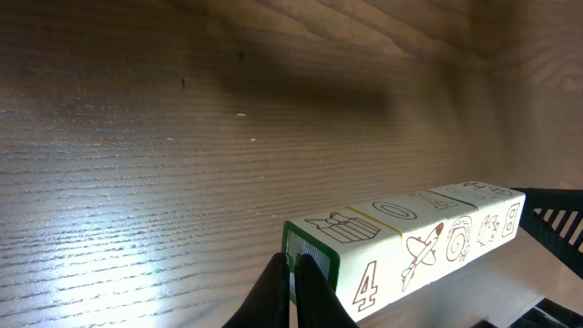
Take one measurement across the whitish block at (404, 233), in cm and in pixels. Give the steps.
True size: about 4.0 cm
Edges: (397, 196), (416, 289)
Size in pixels = sqrt((416 - 397)^2 + (289 - 196)^2) = 95 px
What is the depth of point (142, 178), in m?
0.159
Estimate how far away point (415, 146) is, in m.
0.288
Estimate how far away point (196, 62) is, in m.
0.161
